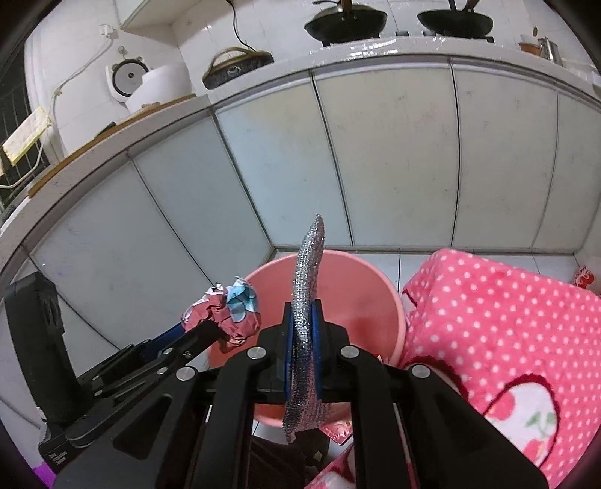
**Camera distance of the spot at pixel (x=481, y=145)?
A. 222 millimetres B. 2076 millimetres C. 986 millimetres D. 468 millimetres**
D

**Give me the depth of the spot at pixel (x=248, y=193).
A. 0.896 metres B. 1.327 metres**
A

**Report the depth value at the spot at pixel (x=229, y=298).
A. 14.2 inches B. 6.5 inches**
B

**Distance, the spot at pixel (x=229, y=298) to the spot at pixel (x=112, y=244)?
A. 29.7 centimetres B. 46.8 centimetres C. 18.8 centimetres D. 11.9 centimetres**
B

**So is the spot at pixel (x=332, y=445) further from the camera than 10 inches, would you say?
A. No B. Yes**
B

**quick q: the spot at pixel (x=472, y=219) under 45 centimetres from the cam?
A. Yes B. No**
B

